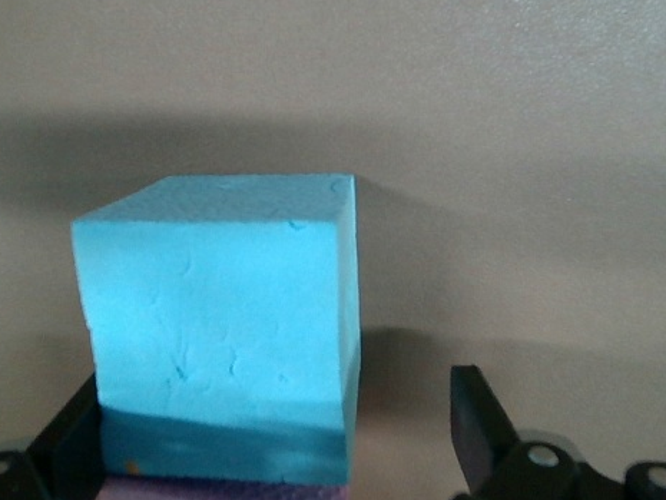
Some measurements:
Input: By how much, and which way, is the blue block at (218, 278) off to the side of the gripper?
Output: left: 0.012 m
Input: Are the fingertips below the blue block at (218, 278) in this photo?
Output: yes
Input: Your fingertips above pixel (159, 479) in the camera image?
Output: yes
